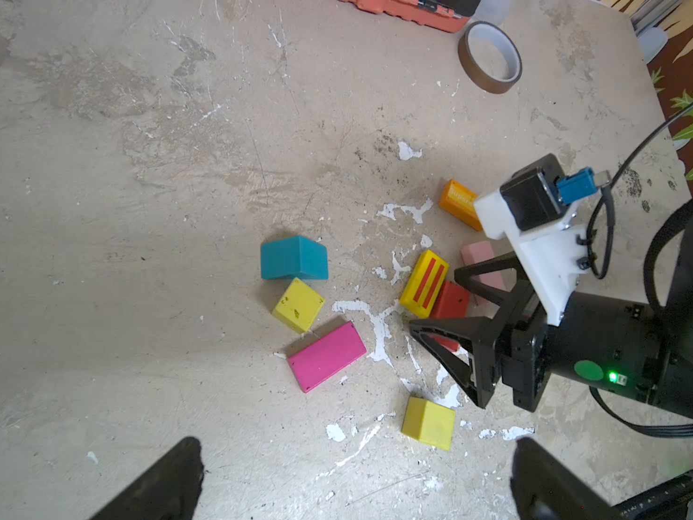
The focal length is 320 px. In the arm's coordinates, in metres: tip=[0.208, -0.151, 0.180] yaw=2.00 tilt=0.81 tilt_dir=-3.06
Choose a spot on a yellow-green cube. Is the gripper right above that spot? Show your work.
Yellow-green cube: pixel (300, 304)
Where the gripper would land: (281, 409)
Gap right in the image ≈ 0.007 m
Gap up in the image ≈ 0.073 m
Image right, in the arm's axes = (cos(yaw), sin(yaw)) = (cos(2.00), sin(2.00)) = (-0.416, 0.909)
Image up, in the arm's axes = (-sin(yaw), cos(yaw)) = (-0.909, -0.416)
Move = gap right * image right + gap up * image up = 0.007 * (-0.416, 0.909) + 0.073 * (-0.909, -0.416) = (-0.069, -0.024) m
Goal = tip + move = (0.208, -0.151) + (-0.069, -0.024) = (0.139, -0.175) m
Distance to move = sqrt((-0.069)^2 + (-0.024)^2) = 0.073 m
Lined up (within 0.02 m)? 0.073 >= 0.02, so no
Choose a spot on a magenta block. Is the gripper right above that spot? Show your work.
Magenta block: pixel (338, 349)
Where the gripper would land: (281, 409)
Gap right in the image ≈ 0.041 m
Gap up in the image ≈ 0.043 m
Image right, in the arm's axes = (cos(yaw), sin(yaw)) = (cos(2.00), sin(2.00)) = (-0.416, 0.909)
Image up, in the arm's axes = (-sin(yaw), cos(yaw)) = (-0.909, -0.416)
Move = gap right * image right + gap up * image up = 0.041 * (-0.416, 0.909) + 0.043 * (-0.909, -0.416) = (-0.056, 0.019) m
Goal = tip + move = (0.208, -0.151) + (-0.056, 0.019) = (0.152, -0.132) m
Distance to move = sqrt((-0.056)^2 + 0.019^2) = 0.059 m
Lined up (within 0.02 m)? 0.059 >= 0.02, so no
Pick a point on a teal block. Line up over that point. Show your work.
Teal block: pixel (294, 257)
Where the gripper would land: (281, 409)
Gap right in the image ≈ 0.001 m
Gap up in the image ≈ 0.108 m
Image right, in the arm's axes = (cos(yaw), sin(yaw)) = (cos(2.00), sin(2.00)) = (-0.416, 0.909)
Image up, in the arm's axes = (-sin(yaw), cos(yaw)) = (-0.909, -0.416)
Move = gap right * image right + gap up * image up = 0.001 * (-0.416, 0.909) + 0.108 * (-0.909, -0.416) = (-0.099, -0.044) m
Goal = tip + move = (0.208, -0.151) + (-0.099, -0.044) = (0.109, -0.195) m
Distance to move = sqrt((-0.099)^2 + (-0.044)^2) = 0.108 m
Lined up before moving (within 0.02 m)? 0.108 >= 0.02, so no
